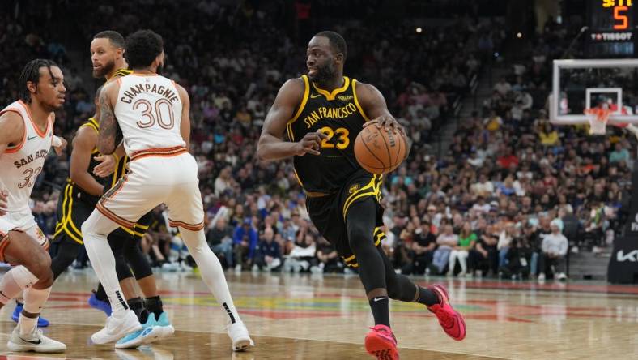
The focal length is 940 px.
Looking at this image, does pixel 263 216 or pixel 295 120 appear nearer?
pixel 295 120

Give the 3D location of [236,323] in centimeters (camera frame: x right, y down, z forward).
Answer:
(-54, 94, 611)

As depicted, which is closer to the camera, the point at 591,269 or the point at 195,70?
the point at 591,269

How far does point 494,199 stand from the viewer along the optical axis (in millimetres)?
19656

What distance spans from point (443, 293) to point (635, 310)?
473cm

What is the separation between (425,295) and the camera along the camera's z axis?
249 inches

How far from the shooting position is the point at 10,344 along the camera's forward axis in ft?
20.5

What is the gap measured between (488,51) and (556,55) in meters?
2.58

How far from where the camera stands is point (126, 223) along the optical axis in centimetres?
608

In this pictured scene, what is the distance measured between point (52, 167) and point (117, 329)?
15659 mm

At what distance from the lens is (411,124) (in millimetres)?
24344

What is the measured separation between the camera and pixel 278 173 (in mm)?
21906

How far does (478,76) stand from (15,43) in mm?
12803

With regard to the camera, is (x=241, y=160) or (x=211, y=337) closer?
(x=211, y=337)

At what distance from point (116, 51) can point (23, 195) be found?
4.45ft

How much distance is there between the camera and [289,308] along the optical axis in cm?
980

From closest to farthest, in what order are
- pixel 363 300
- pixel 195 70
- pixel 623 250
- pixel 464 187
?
1. pixel 363 300
2. pixel 623 250
3. pixel 464 187
4. pixel 195 70

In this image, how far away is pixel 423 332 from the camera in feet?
24.9

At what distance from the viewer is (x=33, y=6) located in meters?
26.7

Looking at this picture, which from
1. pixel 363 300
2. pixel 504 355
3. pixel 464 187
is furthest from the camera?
pixel 464 187

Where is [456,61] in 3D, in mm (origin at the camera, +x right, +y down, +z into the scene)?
(3952, -3416, 26969)

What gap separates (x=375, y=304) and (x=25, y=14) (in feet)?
76.2

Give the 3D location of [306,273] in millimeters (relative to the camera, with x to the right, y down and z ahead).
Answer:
(-247, 1838, 18406)
